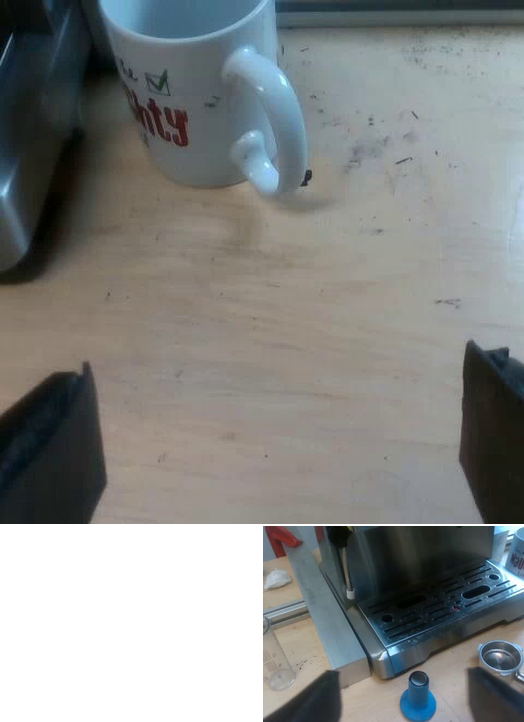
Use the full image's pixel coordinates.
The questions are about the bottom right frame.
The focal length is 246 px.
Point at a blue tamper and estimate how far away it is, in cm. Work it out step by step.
Pixel: (418, 695)
Edge pixels: (400, 696), (434, 696)
Apparent size = 434 − 400 = 34 px
Physical size ≈ 4.7 cm
Depth = focal length × physical size ÷ apparent size = 246 × 4.7 ÷ 34 = 34.0 cm
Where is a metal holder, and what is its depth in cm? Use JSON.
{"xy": [500, 657], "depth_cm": 38.8}
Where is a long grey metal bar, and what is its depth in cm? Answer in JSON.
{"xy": [328, 620], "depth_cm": 41.6}
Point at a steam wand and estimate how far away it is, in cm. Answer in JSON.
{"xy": [347, 571], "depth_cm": 37.3}
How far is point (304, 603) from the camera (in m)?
0.483
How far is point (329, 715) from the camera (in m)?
0.103
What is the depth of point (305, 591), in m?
0.475
